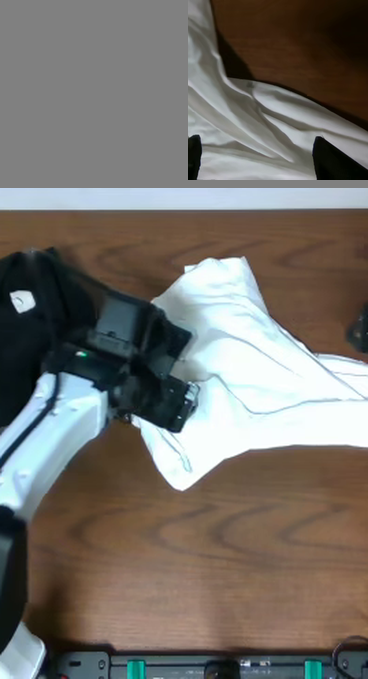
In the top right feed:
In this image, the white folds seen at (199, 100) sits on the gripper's left.
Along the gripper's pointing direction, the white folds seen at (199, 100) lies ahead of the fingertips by 15 centimetres.
